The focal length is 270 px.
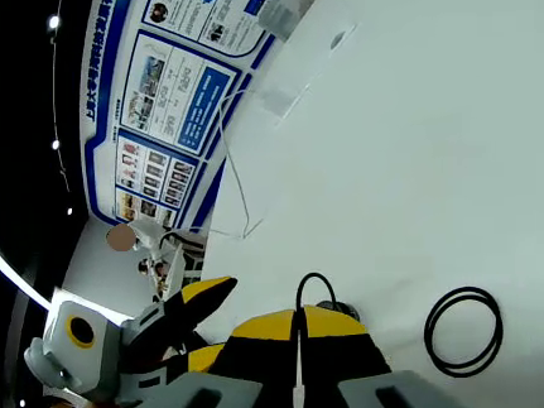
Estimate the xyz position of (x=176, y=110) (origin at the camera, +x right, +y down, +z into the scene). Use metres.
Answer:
(-0.973, -0.905, 2.427)

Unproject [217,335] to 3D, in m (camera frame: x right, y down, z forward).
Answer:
(-0.109, 0.253, 0.465)

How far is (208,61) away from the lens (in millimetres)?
2030

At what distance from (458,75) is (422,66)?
0.162 ft

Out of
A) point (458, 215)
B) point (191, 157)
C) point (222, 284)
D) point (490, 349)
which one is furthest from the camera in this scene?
point (191, 157)

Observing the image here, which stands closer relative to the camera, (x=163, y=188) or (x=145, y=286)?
(x=163, y=188)

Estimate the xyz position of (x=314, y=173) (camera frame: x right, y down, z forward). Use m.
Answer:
(0.051, -0.036, 0.316)

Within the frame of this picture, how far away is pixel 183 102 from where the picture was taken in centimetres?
235.5

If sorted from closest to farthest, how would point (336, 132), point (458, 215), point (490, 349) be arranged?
point (490, 349)
point (458, 215)
point (336, 132)

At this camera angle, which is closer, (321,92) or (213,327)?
(321,92)

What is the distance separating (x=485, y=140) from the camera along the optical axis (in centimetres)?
11.6

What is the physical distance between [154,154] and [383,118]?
10.096ft

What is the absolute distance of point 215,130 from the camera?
2.62 meters

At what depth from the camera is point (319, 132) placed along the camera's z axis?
1.119 feet

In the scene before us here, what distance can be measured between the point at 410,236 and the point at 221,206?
703mm

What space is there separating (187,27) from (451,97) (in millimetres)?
2275

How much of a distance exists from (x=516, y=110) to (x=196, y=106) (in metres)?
2.62

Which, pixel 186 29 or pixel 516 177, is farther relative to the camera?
pixel 186 29

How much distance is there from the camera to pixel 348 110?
0.29 m

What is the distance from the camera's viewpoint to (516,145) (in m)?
0.10

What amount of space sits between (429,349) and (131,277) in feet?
14.27

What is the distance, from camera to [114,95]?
2.24 meters

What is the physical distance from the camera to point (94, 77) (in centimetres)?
206.0
